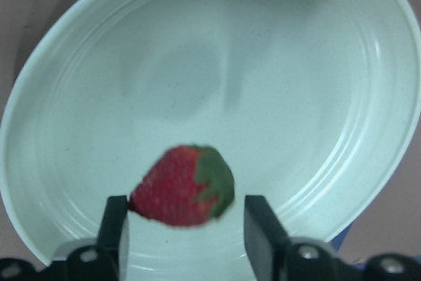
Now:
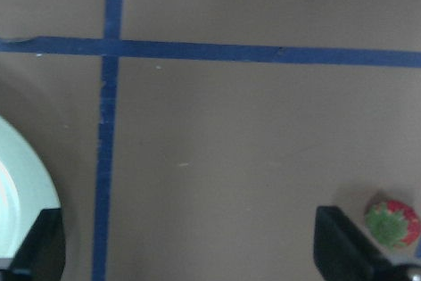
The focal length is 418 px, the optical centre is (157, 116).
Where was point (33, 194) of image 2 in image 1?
[324, 109]
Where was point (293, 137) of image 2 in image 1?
out of view
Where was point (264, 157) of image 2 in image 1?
out of view
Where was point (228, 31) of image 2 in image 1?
out of view
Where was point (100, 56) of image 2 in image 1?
out of view
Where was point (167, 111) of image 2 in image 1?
out of view
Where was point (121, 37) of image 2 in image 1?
out of view
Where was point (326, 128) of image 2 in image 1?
out of view
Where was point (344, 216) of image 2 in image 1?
on the gripper
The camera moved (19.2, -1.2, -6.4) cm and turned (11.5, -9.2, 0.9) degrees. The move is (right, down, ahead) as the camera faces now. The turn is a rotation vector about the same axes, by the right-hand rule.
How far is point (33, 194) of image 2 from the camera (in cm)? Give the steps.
Match in image 1: (324, 109)
Lens distortion: small
Without the rotation = (324, 109) rotated by (-11.5, 9.2, -0.9) degrees = (412, 193)
Shift in x = 412 - 33 = 379 px
Pixels from centre = 412 - 157 = 255 px
Depth = (focal length * move right - pixels from centre * move ahead) / shift = (418 * 19.2 - 255 * (-6.4)) / 379 = (8025.6 - (-1632)) / 379 = 9657.6 / 379 = 25.5 cm
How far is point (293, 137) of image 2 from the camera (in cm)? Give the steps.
Match in image 1: out of view, so can't triangulate
Estimated depth ≈ 26.9 cm
